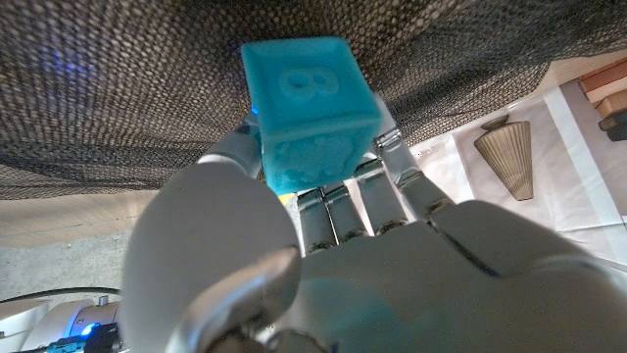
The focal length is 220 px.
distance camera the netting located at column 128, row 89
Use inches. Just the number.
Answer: 4.9
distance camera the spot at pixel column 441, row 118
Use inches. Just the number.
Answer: 9.7
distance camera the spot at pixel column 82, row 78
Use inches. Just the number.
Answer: 4.4
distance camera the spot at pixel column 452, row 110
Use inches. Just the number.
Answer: 9.2
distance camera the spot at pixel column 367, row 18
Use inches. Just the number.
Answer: 4.5
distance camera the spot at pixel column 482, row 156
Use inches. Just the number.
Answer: 15.9
